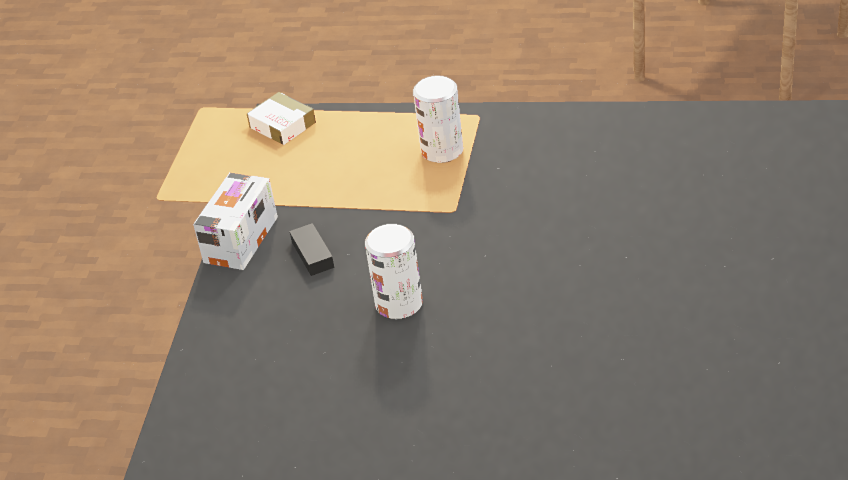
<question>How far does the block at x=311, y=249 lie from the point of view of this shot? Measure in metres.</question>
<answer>2.16</answer>
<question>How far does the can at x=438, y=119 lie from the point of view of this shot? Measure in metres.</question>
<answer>2.26</answer>
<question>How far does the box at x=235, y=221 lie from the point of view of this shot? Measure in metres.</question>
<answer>2.14</answer>
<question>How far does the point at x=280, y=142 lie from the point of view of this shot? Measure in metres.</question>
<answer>2.39</answer>
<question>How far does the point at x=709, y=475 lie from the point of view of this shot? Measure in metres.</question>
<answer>1.81</answer>
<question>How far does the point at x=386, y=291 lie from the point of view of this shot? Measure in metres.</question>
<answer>2.03</answer>
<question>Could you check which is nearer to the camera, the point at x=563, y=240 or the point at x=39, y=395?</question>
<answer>point at x=563, y=240</answer>
